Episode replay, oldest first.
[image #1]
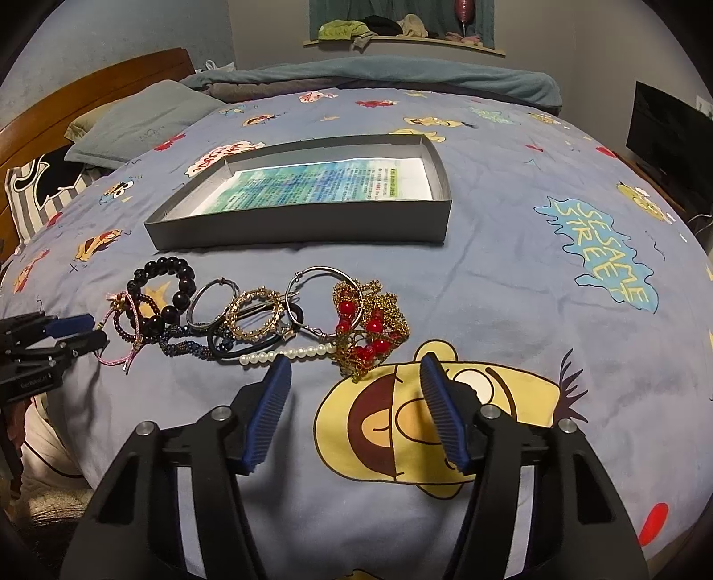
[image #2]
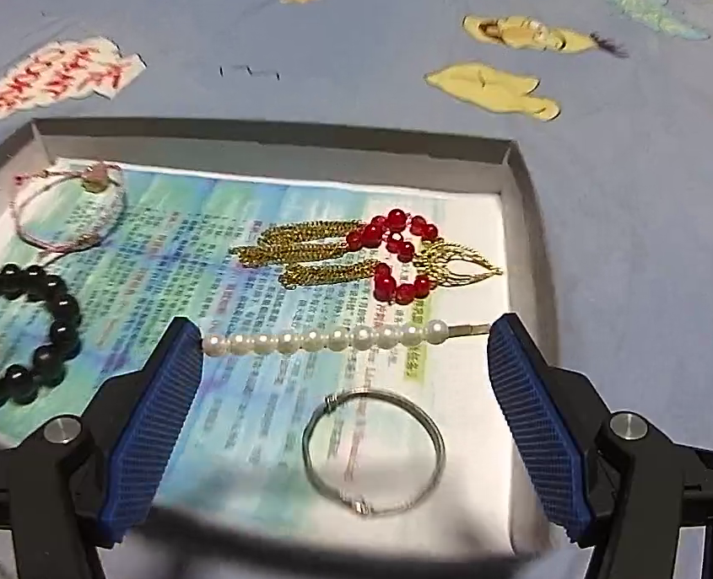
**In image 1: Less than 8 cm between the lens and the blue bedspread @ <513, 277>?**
no

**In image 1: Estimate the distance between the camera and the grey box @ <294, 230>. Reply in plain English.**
Looks like 20.6 cm.

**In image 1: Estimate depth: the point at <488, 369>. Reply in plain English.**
That's 13.3 cm.

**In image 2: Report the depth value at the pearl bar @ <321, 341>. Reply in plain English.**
That's 20.5 cm.

